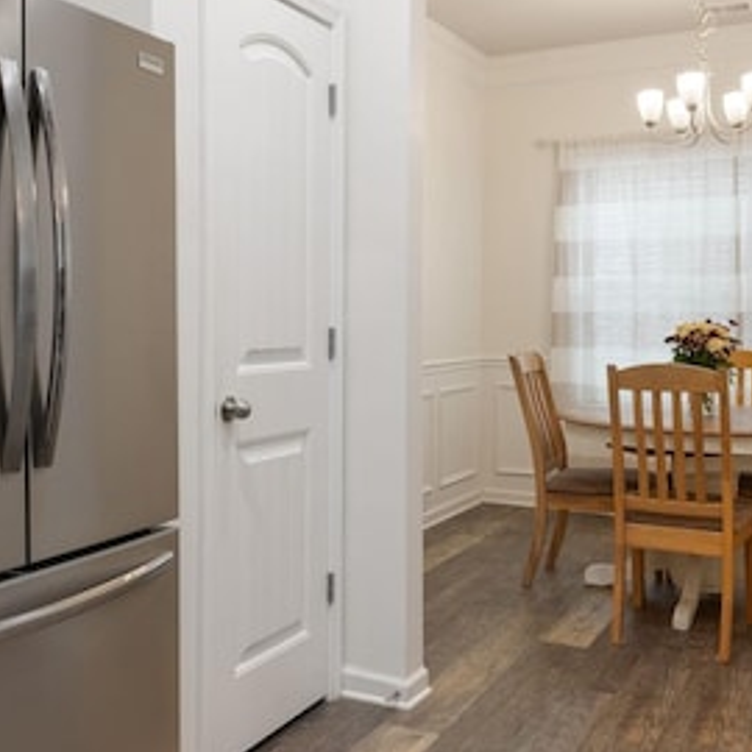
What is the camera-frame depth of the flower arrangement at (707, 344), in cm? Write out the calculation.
Opposite edges: (664, 338), (739, 348)
Real size across the view: about 30.5 cm
Apparent size = sqrt((739 - 664)^2 + (348 - 338)^2) = 76 px
Focal length: about 960 px
Distance = focal length * real size / apparent size = 960 * 30.5 / 76 = 385.3 cm
